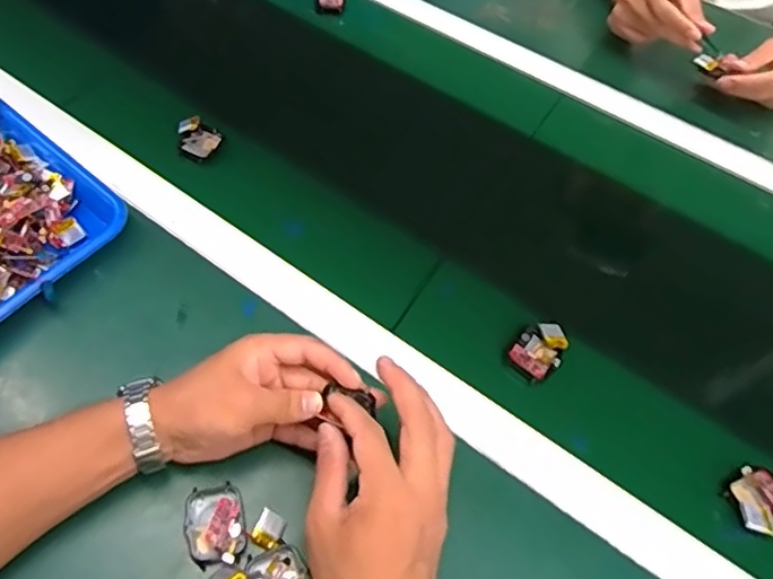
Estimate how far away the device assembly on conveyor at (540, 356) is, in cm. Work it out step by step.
Opposite edges: (559, 324), (519, 372)
Actual size ≈ 5.2 cm
Apparent size = √((559 − 519)² + (372 − 324)²) = 62 px
Focal length ≈ 630 px
Distance from the camera = focal length × actual size / apparent size = 630 × 5.2 / 62 = 52.8 cm
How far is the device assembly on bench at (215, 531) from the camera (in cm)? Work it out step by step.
Opposite edges: (205, 488), (205, 570)
Actual size ≈ 5.5 cm
Apparent size = 570 − 488 = 82 px
Distance from the camera = focal length × actual size / apparent size = 630 × 5.5 / 82 = 42.3 cm
